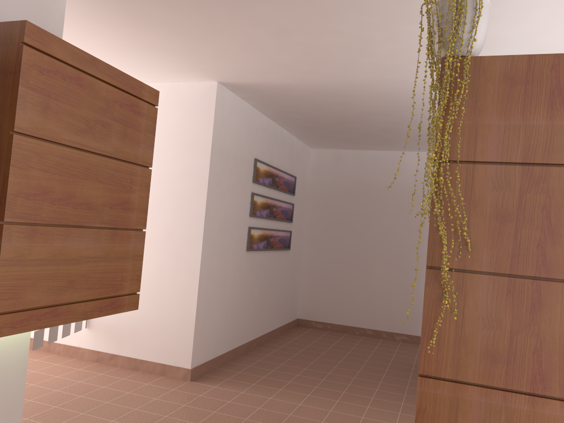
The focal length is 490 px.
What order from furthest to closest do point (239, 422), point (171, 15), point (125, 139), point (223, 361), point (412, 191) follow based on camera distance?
point (412, 191) → point (223, 361) → point (239, 422) → point (171, 15) → point (125, 139)

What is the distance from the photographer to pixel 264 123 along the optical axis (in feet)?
17.0

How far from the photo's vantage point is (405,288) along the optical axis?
6398 mm

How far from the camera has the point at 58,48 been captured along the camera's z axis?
2.00 m

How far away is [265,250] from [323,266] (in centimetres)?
154

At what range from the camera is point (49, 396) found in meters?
3.42

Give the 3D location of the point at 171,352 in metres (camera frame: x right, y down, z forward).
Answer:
(-0.93, 1.18, 4.08)

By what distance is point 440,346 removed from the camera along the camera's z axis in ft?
5.88

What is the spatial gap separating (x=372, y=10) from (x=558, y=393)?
1.98 meters

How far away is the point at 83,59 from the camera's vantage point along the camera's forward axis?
2.14 meters

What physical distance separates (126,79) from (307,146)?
443 cm

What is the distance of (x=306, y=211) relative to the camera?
6897 mm

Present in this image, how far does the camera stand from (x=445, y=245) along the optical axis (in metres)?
1.81

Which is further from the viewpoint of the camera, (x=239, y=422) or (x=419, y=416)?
(x=239, y=422)

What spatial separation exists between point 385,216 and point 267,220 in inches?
74.8

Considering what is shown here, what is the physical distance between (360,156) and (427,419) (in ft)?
17.0

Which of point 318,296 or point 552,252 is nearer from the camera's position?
point 552,252

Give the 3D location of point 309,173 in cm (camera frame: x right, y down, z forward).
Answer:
(39, -53, 690)

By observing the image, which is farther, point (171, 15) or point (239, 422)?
point (239, 422)

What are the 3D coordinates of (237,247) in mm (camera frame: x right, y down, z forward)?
(-434, 349, 4725)

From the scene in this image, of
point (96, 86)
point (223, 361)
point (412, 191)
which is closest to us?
point (96, 86)

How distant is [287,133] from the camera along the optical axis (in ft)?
19.4

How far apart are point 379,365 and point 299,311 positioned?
1.98m
